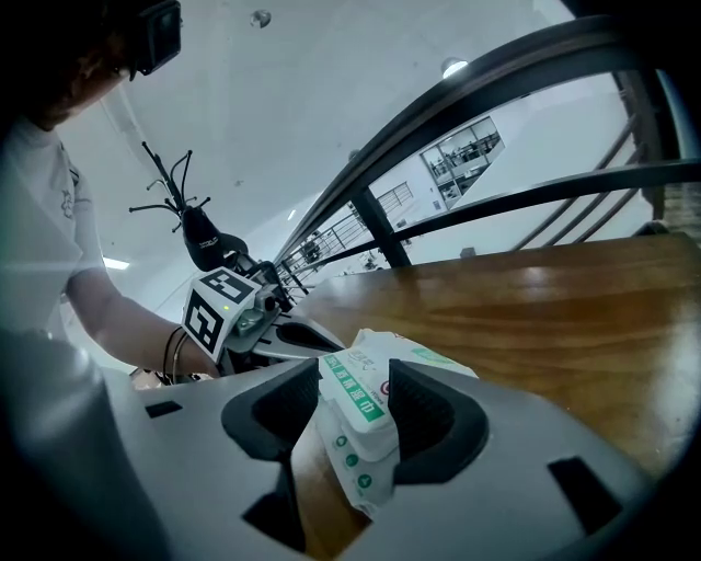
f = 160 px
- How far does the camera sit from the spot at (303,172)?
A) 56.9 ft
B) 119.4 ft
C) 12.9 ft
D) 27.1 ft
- C
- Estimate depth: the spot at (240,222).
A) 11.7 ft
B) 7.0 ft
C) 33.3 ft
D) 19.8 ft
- A
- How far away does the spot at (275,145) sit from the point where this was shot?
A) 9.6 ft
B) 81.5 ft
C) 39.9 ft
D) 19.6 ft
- A
